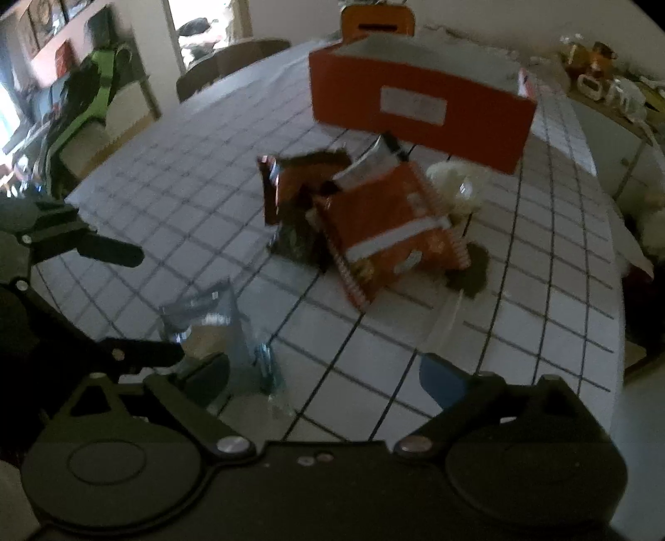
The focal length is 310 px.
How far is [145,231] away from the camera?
29.6 centimetres

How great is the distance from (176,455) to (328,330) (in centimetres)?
17.5

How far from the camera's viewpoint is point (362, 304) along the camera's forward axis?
0.709 ft

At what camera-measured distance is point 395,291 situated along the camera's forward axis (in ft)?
0.770

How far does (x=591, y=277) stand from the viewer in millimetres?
225

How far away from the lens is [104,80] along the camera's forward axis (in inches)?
46.10

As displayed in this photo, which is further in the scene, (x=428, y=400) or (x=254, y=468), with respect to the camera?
(x=428, y=400)

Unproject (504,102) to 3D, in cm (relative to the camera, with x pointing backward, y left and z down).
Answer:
(-24.4, -18.6, -18.9)

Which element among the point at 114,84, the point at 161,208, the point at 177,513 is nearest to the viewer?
the point at 177,513

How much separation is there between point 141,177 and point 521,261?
1.555 feet

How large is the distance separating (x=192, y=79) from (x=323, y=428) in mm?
883

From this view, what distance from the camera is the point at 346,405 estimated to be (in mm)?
188

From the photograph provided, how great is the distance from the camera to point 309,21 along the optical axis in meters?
0.949

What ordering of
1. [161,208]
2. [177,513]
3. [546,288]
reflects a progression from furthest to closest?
1. [161,208]
2. [546,288]
3. [177,513]

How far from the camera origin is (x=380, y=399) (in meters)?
0.189

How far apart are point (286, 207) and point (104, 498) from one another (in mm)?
221

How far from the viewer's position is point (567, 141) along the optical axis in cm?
37.8

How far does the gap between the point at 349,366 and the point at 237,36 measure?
3.190 meters

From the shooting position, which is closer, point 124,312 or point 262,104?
point 124,312

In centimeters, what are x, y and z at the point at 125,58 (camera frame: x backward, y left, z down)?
(-126.9, 129.4, -144.0)

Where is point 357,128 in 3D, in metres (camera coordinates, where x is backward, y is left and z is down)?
(-0.375, -0.041, -0.205)

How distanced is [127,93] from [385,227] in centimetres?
204.8

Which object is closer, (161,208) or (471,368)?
(471,368)
